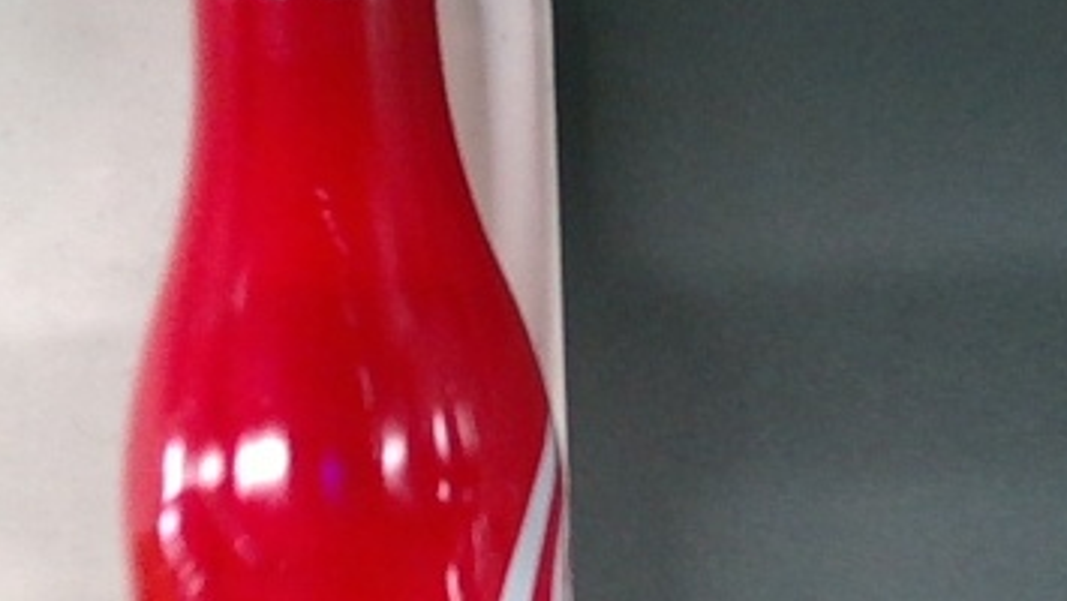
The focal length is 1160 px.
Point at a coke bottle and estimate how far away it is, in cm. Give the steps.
Position in the image: (344, 458)
Endpoints: (136, 398), (541, 386)
Apparent size = √((541 - 136)² + (398 - 386)²) = 405 px
Physical size ≈ 4.2 cm
Depth = focal length × physical size / apparent size = 1160 × 4.2 / 405 = 12.0 cm
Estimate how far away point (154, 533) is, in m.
0.116
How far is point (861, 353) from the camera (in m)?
0.174
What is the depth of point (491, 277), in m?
0.121
